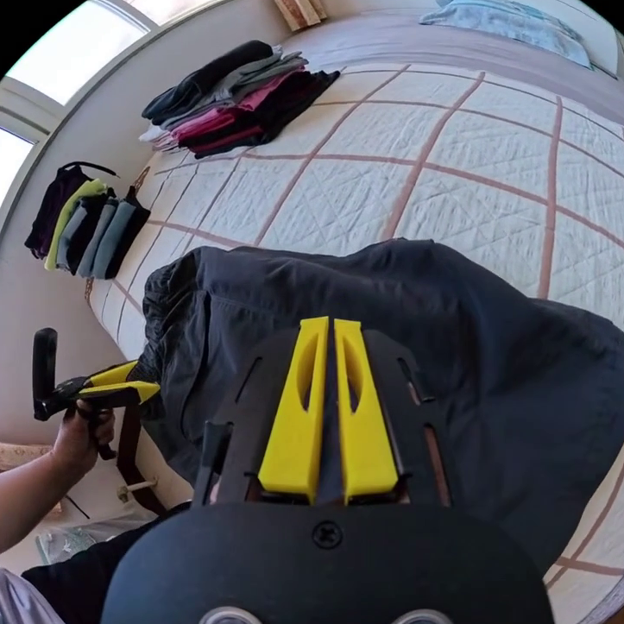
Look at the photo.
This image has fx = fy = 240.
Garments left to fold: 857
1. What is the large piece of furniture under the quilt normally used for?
Sleeping on
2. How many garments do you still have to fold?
857 garments
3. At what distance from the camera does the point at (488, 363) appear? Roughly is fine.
19 cm
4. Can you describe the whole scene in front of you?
A dark garment with a gathered edge is spread out on a bed covered by a pale quilt with a pinkish-brown grid pattern. Two groups of folded clothes sit along the far left side of the bed near a bright window. My yellow-tipped jaws are over the garment, and a person's hand on the left holds another gripper with yellow jaws at its edge.
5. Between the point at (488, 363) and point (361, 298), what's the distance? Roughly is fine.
15 cm
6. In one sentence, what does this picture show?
It shows a dark garment laid out on a quilted bed, with yellow-jawed grippers over it and at its edge, and folded clothes in the background.
